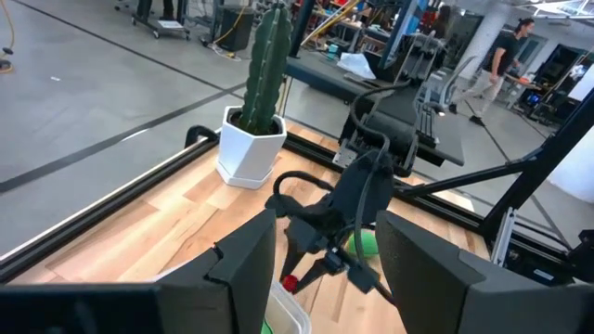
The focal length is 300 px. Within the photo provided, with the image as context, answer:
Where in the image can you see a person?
[497, 60]

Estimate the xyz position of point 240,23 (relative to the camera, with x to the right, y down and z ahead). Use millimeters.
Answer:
(-818, -2035, 4162)

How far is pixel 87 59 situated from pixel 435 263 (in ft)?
12.465

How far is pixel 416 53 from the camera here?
46.1cm

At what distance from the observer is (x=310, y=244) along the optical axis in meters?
0.355

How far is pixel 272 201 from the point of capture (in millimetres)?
444

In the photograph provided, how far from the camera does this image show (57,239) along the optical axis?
422mm

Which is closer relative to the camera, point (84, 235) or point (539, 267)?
point (84, 235)

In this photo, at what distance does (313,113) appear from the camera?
3.306 meters

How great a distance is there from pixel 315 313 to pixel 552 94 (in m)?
6.116

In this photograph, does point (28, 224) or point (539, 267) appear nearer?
point (539, 267)

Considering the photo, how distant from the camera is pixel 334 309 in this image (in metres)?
0.484

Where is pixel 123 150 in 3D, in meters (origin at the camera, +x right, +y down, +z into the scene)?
(-1.196, -0.130, 2.033)

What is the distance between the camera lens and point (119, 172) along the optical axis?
1855 millimetres

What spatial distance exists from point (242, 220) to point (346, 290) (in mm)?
231

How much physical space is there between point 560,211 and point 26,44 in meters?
5.596

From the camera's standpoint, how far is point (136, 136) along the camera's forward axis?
220.0cm

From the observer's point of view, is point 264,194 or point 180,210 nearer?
point 180,210
